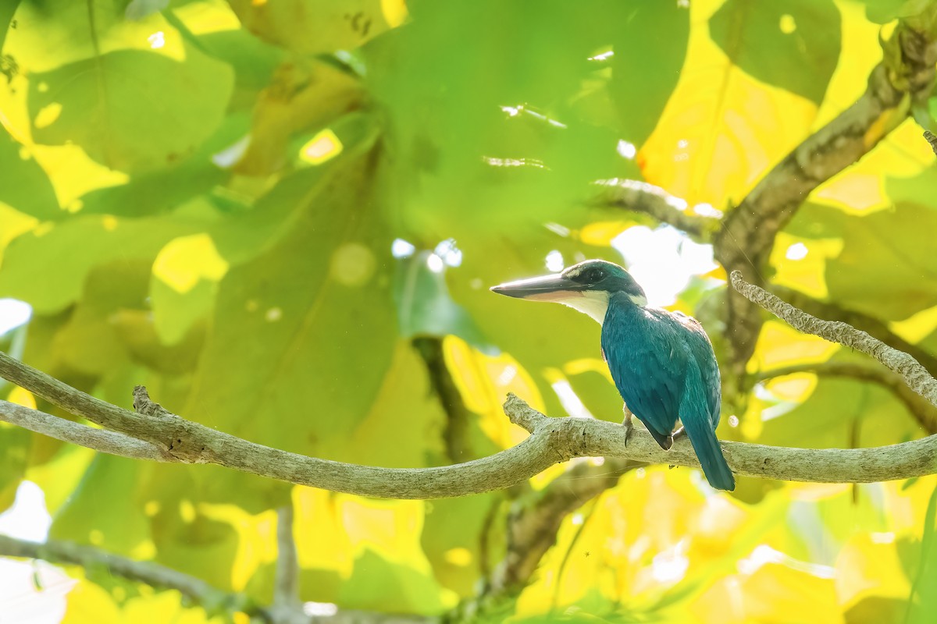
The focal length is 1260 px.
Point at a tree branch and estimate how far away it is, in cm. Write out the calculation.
Location: (549, 517)
Edge pixels: (487, 592), (607, 458)
Size in the image = √((607 − 487)² + (592 − 458)²) = 180 px
True size ≈ 11.5 cm
Distance from the camera = focal length × true size / size in the image = 1260 × 11.5 / 180 = 80.5 cm
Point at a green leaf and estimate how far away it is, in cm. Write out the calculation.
Location: (305, 323)
Edge pixels: (261, 441), (365, 160)
Size in the image = √((365 − 261)² + (441 − 160)²) = 300 px
True size ≈ 18.5 cm
Distance from the camera = focal length × true size / size in the image = 1260 × 18.5 / 300 = 77.7 cm
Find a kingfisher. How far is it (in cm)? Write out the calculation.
Location: (645, 356)
Edge pixels: (568, 267), (735, 487)
Size in the image = √((735 − 568)² + (487 − 267)²) = 276 px
True size ≈ 14.0 cm
Distance from the camera = focal length × true size / size in the image = 1260 × 14.0 / 276 = 63.9 cm
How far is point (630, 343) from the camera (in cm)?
64.6
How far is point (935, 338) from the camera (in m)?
0.74
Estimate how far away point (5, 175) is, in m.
0.80
